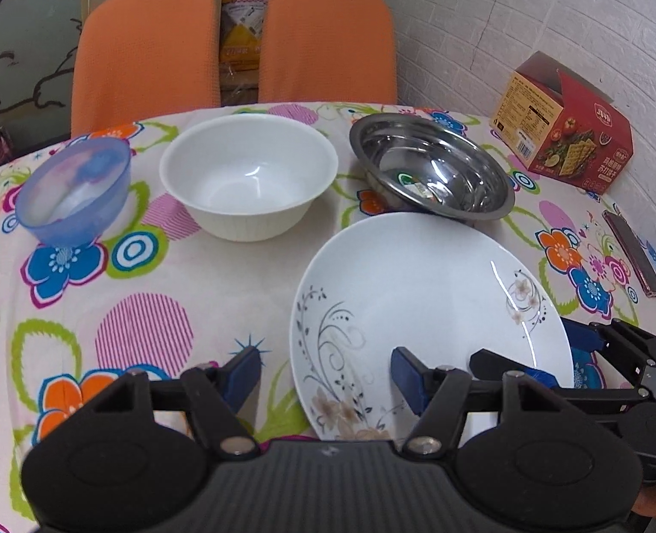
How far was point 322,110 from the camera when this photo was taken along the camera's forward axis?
0.34m

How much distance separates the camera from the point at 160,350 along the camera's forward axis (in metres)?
0.15

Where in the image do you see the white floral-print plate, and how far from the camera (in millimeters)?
(429,315), 196 millimeters

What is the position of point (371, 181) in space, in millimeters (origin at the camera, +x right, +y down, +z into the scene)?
(32, -63, 229)

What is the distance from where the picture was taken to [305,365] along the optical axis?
0.457 feet

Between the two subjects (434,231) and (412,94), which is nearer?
(434,231)

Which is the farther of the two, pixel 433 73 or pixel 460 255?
pixel 433 73

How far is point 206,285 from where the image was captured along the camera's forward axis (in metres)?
0.18

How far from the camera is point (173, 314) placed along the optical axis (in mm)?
167

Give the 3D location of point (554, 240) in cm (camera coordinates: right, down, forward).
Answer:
(24.4, -3.0, 27.9)

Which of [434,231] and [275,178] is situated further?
[275,178]

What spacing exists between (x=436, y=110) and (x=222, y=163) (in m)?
0.34

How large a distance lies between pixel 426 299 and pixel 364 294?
0.05 m

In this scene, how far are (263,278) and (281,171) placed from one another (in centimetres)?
9.5

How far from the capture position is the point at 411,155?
10.44 inches

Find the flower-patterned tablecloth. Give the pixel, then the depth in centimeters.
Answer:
(152, 282), 17.6 centimeters

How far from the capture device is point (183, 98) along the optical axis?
0.58m

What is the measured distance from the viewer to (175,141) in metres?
0.19

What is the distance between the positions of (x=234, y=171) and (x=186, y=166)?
0.04 m
